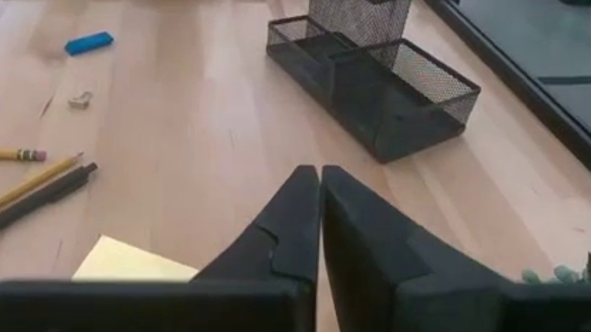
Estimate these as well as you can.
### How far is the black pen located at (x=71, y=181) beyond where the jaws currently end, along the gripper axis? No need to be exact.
21 cm

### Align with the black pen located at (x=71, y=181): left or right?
left

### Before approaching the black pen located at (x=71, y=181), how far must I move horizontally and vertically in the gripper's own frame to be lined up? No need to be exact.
left: 16 cm; down: 11 cm

